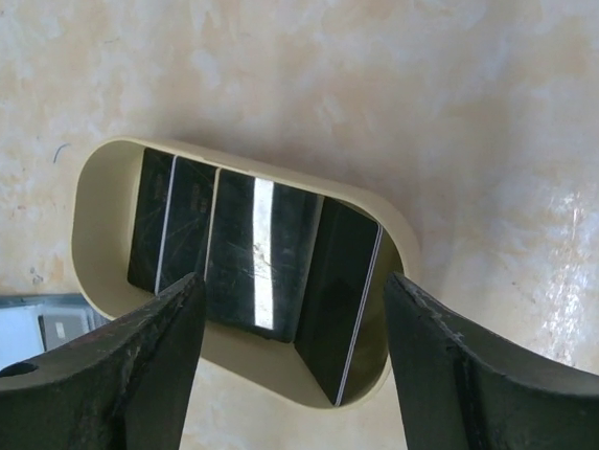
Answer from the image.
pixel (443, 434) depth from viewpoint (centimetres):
8.7
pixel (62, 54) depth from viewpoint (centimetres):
30.0
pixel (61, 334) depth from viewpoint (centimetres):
31.2
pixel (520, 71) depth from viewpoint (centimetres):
19.2
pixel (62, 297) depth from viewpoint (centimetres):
32.5
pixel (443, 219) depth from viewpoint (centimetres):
21.4
